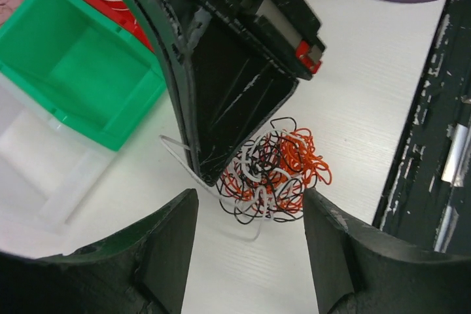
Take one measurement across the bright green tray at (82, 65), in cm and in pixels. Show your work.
Real size ≈ 12.0 cm
Edge pixels: (43, 107), (114, 22)
Size in pixels = sqrt((114 - 43)^2 + (107 - 22)^2) = 111 px
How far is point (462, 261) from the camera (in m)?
0.040
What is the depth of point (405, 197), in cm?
32.4
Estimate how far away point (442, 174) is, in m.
0.323
